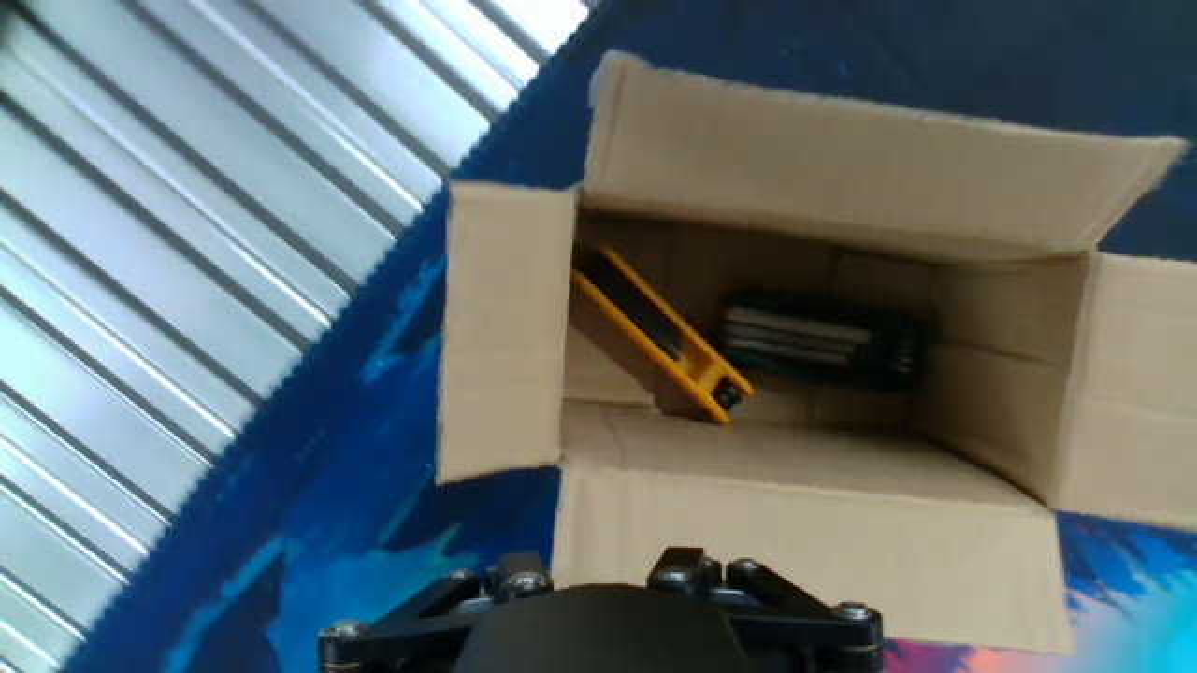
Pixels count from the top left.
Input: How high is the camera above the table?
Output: 0.465 m.
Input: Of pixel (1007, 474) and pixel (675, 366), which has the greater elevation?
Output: Pixel (1007, 474).
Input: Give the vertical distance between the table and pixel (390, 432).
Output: 0.000 m.
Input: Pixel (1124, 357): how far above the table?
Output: 0.149 m.
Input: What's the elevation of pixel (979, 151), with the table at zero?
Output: 0.170 m.
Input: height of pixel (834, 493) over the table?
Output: 0.139 m.
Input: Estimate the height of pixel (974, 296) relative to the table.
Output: 0.058 m.
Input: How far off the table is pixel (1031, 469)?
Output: 0.121 m.
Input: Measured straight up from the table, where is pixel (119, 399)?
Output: 0.000 m.
